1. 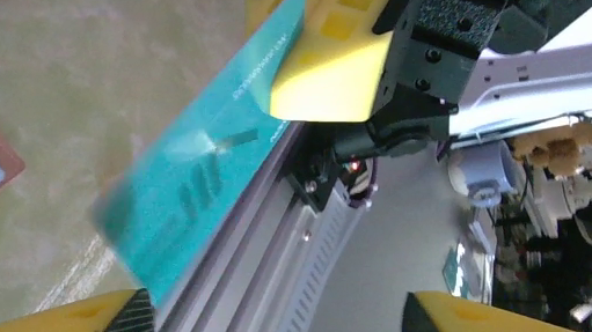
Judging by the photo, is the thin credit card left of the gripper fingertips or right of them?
Left.
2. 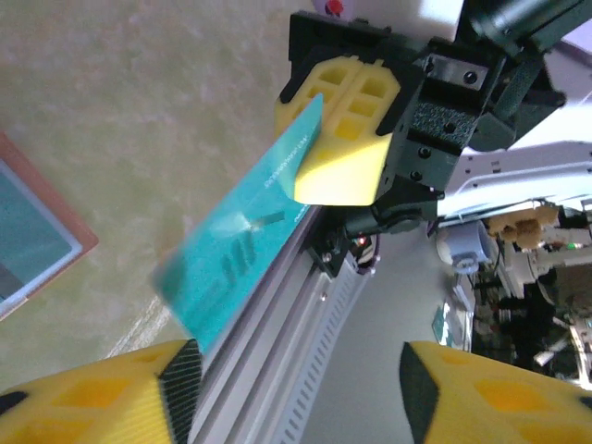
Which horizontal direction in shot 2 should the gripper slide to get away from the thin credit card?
Right.
